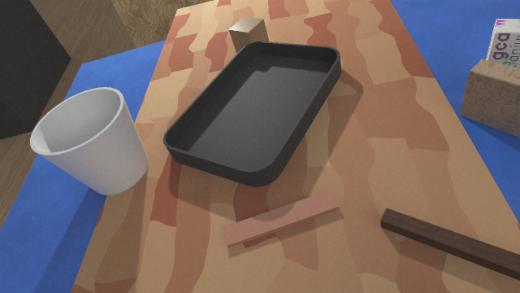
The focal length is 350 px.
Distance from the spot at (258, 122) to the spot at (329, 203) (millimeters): 126
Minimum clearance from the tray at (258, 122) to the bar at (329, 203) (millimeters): 30
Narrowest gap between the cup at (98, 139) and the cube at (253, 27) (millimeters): 182
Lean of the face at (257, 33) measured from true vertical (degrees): 0
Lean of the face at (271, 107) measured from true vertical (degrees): 90
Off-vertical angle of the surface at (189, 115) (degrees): 1
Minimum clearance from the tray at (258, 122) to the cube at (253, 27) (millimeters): 5
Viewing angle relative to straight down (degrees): 46
